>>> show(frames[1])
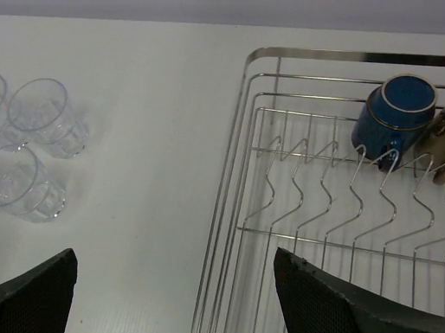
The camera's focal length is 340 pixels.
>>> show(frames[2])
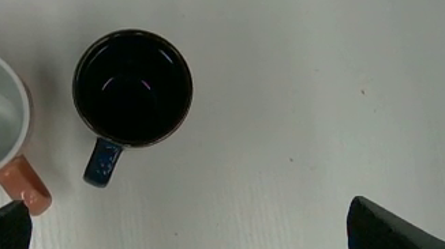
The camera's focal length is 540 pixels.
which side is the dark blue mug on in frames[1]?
Right
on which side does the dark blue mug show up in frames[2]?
Left
